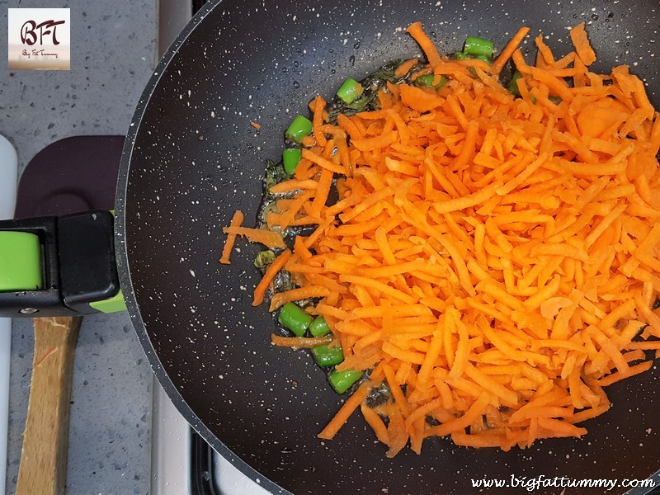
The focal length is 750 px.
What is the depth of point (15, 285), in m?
0.29
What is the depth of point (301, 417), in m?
0.33
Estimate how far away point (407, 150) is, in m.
0.32
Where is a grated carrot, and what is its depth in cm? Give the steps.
Position in the image: (231, 237)
Opposite edges: (223, 263), (239, 209)
Size in the image = sqrt((239 - 223)^2 + (263 - 209)^2) = 56 px
Physical size: about 2.5 cm
Distance from the camera = focal length * physical size / size in the image = 750 * 2.5 / 56 = 33.5 cm
